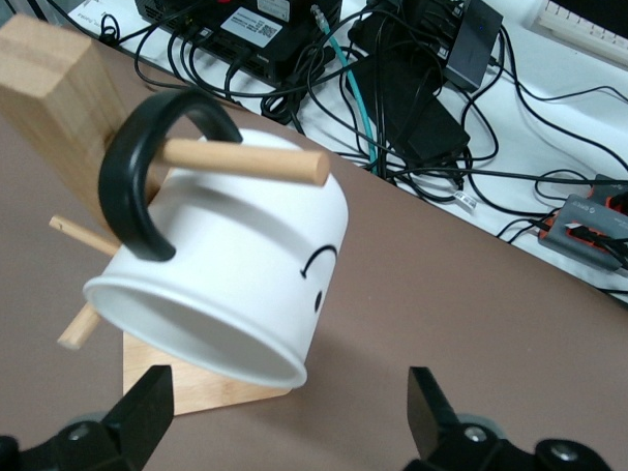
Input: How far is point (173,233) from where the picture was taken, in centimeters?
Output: I'd estimate 14.2 cm.
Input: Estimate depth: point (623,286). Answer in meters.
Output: Approximately 0.487 m.
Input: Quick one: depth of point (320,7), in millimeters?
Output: I'd say 575 mm.
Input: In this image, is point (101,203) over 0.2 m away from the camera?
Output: no
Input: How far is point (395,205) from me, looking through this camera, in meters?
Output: The depth is 0.500 m.
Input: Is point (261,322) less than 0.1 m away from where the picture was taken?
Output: no
